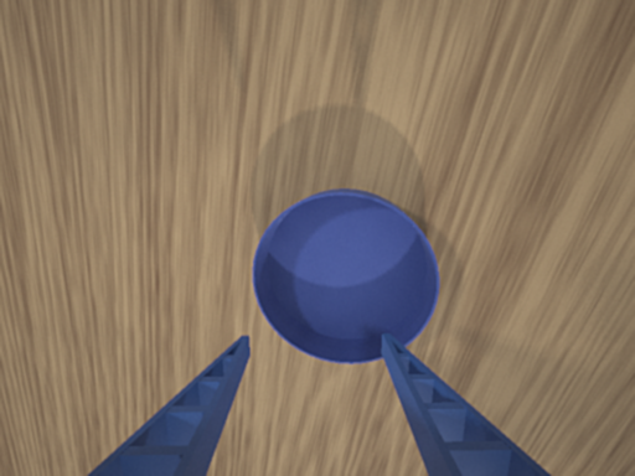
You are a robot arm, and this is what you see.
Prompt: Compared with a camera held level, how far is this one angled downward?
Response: 72°

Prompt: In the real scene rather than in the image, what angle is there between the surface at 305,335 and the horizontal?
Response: 89°

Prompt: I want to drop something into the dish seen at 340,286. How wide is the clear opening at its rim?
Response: 3.3 in

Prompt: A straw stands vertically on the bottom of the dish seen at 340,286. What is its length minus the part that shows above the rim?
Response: 0.7 in

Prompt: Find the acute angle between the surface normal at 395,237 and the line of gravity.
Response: 0°

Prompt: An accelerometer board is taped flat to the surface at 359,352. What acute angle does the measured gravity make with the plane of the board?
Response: 0°

